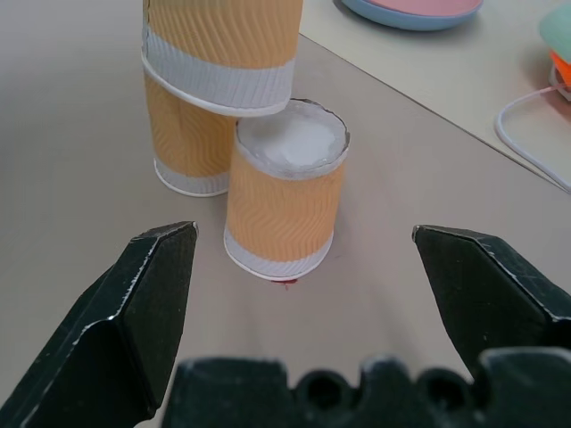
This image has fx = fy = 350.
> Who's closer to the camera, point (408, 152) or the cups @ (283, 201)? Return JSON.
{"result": "cups @ (283, 201)"}
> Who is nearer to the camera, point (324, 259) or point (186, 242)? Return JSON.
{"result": "point (186, 242)"}
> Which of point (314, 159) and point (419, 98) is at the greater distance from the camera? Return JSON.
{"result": "point (419, 98)"}
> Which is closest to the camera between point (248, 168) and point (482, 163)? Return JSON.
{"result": "point (248, 168)"}
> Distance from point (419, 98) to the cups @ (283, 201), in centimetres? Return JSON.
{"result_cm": 24.7}
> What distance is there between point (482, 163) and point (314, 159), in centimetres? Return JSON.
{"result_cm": 20.5}
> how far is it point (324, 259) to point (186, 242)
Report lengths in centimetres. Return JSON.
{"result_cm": 14.4}
